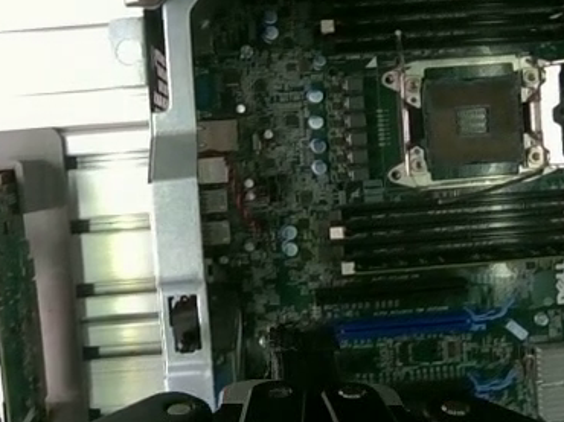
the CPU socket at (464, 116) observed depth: 352 mm
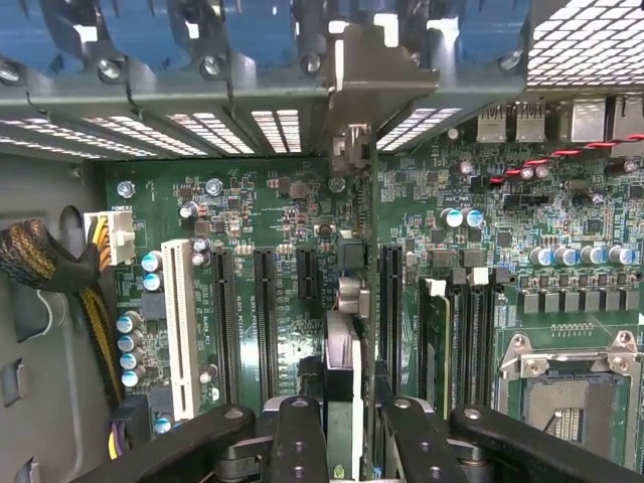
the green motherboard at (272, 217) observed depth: 192 mm
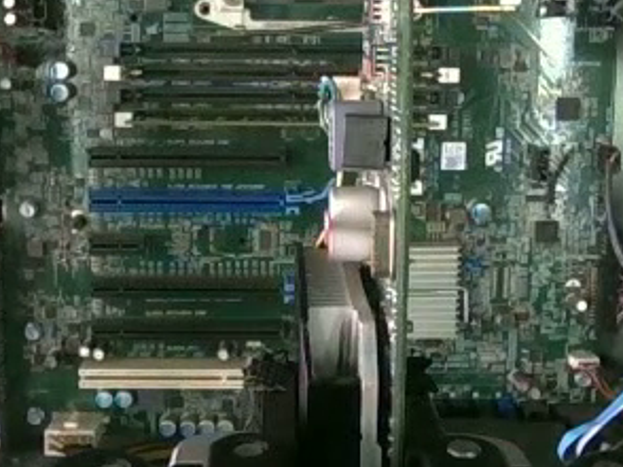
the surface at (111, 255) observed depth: 394 mm
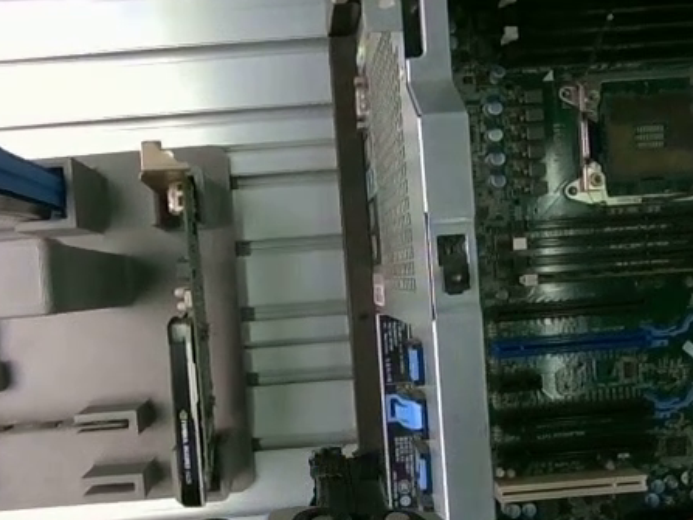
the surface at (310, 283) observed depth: 370 mm
